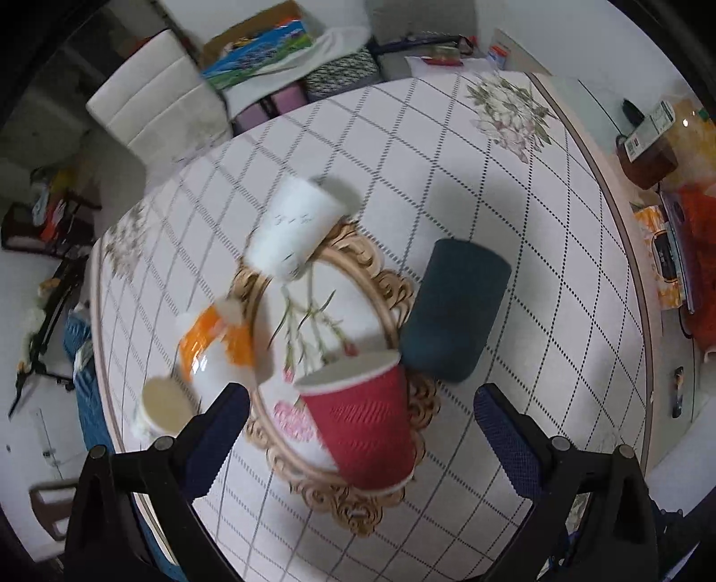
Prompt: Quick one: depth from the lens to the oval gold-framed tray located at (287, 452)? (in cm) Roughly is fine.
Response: Its depth is about 25 centimetres.

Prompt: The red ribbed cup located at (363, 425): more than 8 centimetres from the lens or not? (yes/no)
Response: Yes

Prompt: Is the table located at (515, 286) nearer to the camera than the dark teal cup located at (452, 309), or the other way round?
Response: Pretty sure it's the dark teal cup.

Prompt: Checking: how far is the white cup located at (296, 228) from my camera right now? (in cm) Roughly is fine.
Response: Maybe 22 centimetres.

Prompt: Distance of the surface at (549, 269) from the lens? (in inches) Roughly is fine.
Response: The camera is 9 inches from the surface at (549, 269).

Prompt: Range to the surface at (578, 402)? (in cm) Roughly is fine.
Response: Looks like 21 centimetres.

